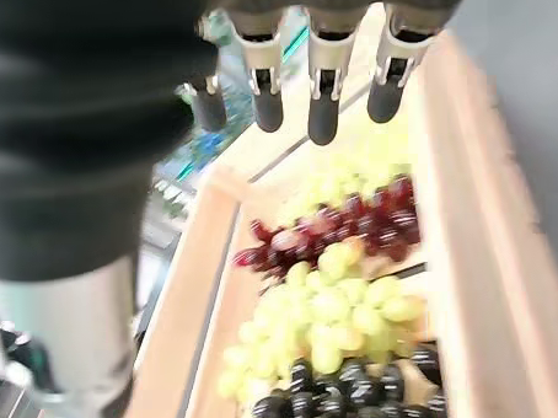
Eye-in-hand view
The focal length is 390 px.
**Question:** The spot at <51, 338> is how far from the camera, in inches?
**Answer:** 2.8

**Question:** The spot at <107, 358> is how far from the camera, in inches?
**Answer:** 3.2

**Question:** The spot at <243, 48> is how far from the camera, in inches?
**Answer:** 5.3

